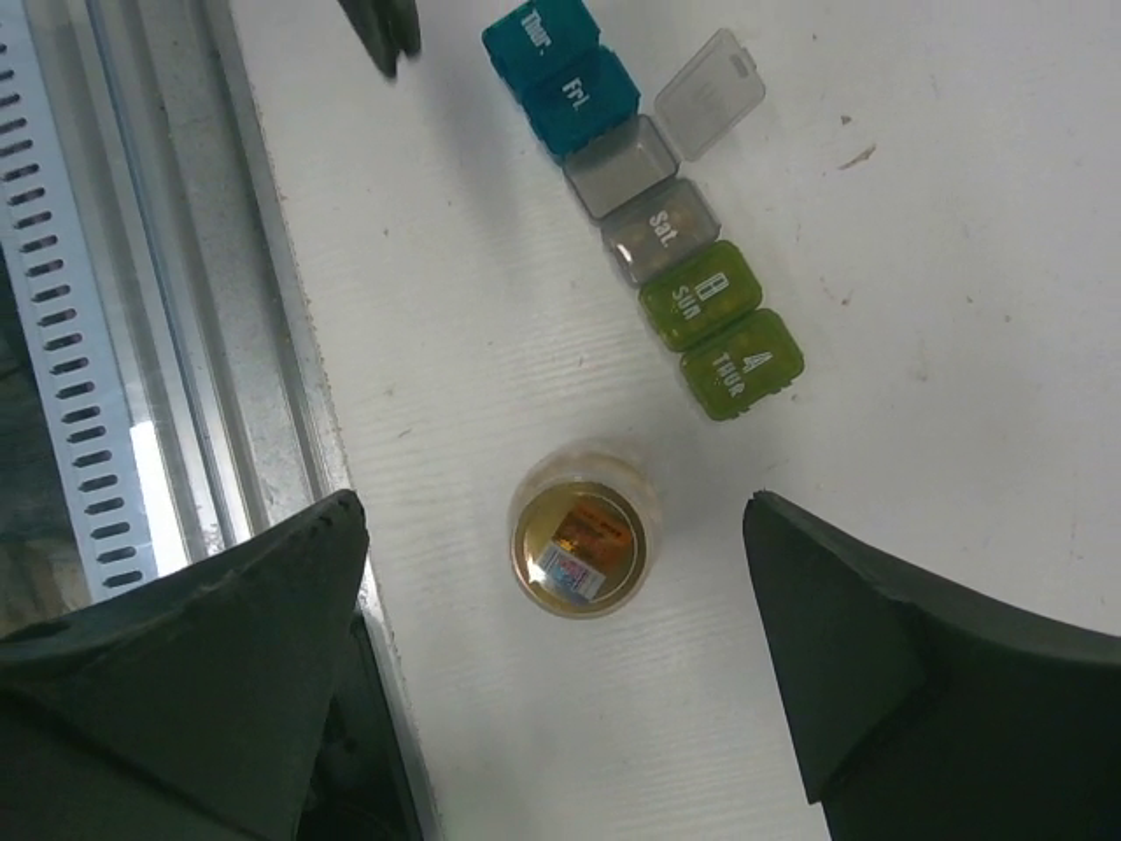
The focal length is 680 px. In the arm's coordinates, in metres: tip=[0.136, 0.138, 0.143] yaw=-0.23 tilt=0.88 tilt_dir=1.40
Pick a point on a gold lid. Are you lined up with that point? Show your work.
Gold lid: pixel (578, 551)
Where the gripper would land if it went straight down: (567, 491)
Gap right in the image: about 0.004 m
Gap up in the image: about -0.016 m
Image right, in the arm's axes = (cos(yaw), sin(yaw)) = (cos(-0.23), sin(-0.23)) = (0.974, -0.228)
Image up, in the arm's axes = (-sin(yaw), cos(yaw)) = (0.228, 0.974)
Move = gap right * image right + gap up * image up = 0.004 * (0.974, -0.228) + (-0.016) * (0.228, 0.974) = (0.000, -0.016) m
Goal = tip + move = (0.136, 0.138) + (0.000, -0.016) = (0.136, 0.122) m
Distance to move = sqrt(0.000^2 + (-0.016)^2) = 0.016 m
Lined up (within 0.02 m)? 0.016 < 0.02, so yes
